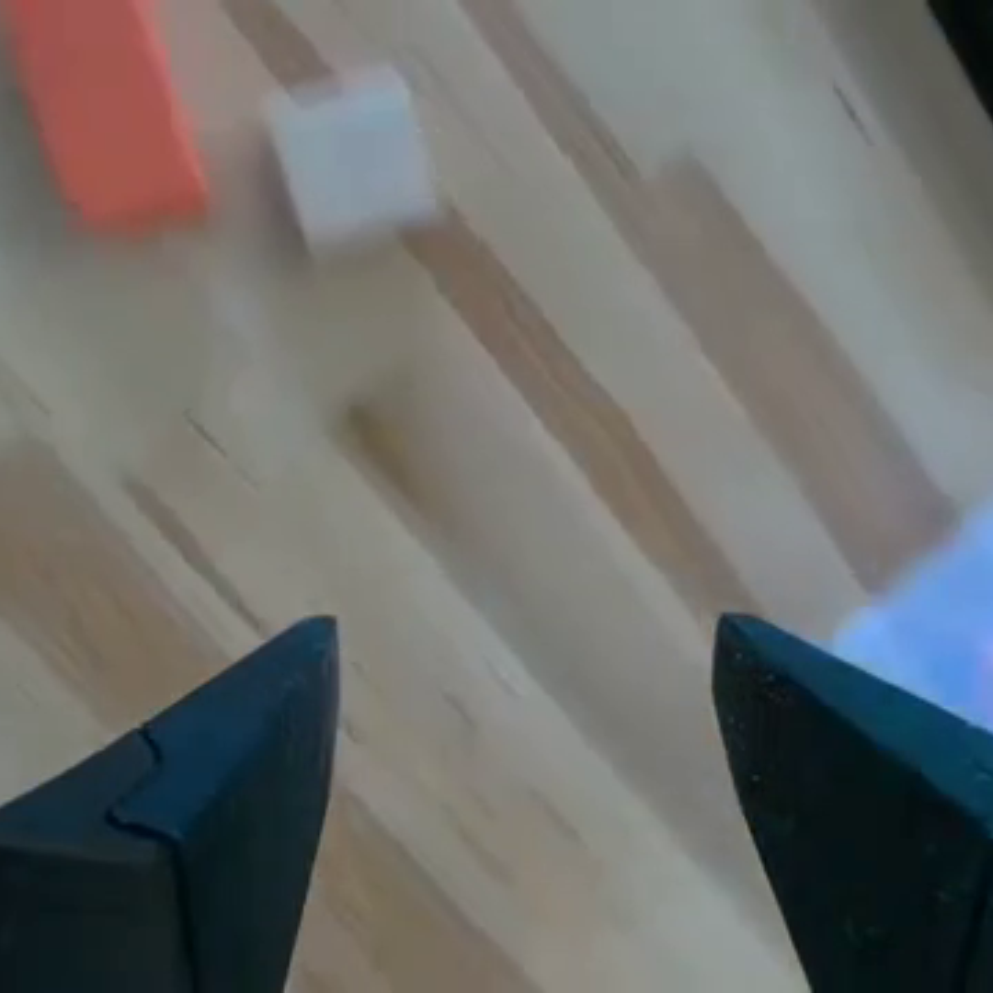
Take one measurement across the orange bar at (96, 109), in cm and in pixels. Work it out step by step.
Actual size ≈ 2.8 cm
Opposite edges: (40, 129), (168, 86)
Size in the image = √((168 − 40)² + (129 − 86)²) = 135 px
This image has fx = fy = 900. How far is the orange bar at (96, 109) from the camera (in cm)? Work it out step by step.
Depth = focal length × actual size / size in the image = 900 × 2.8 / 135 = 18.7 cm
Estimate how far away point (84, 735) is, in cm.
22.5
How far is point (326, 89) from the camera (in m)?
0.207
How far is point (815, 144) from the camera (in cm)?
22.7
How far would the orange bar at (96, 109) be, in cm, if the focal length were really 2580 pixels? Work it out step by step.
Depth = focal length × actual size / size in the image = 2580 × 2.8 / 135 = 53.5 cm
